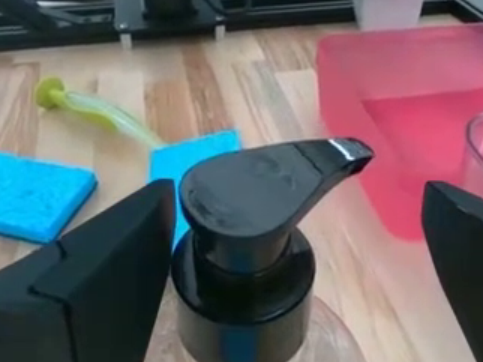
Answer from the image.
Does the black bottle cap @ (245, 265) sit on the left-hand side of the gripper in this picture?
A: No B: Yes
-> B: Yes
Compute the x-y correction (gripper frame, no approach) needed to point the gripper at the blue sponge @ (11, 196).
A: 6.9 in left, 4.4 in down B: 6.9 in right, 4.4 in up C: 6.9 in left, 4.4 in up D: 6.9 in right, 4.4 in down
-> A: 6.9 in left, 4.4 in down
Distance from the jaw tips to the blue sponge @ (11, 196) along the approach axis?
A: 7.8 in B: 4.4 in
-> A: 7.8 in
